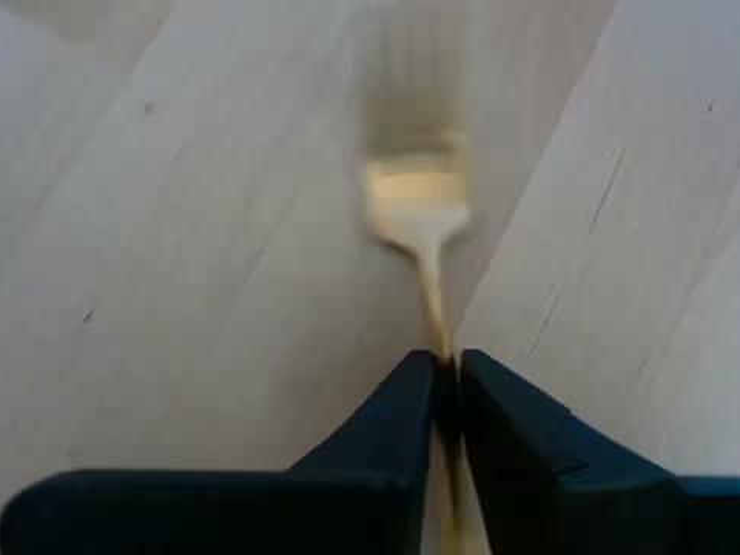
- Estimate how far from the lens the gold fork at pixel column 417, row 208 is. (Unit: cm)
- 10.0 centimeters.
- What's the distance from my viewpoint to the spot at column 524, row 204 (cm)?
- 10.6 centimeters.
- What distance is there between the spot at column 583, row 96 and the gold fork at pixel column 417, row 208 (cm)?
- 4.8 centimeters.
